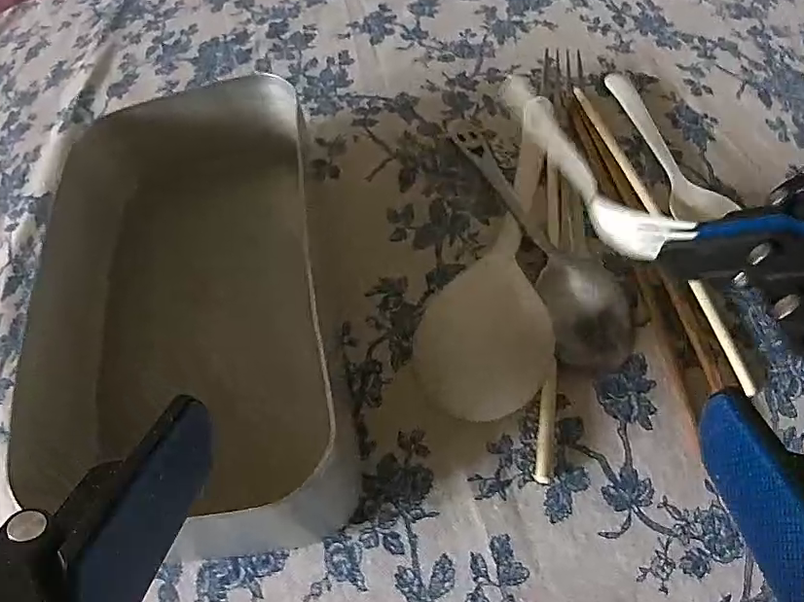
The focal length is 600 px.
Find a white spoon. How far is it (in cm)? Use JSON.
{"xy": [483, 359], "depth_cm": 22.4}
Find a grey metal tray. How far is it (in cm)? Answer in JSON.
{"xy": [174, 280], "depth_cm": 26.6}
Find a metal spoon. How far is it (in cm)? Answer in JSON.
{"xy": [591, 315], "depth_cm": 24.6}
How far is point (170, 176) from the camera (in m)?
0.30
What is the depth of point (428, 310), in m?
0.23
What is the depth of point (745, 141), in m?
0.32
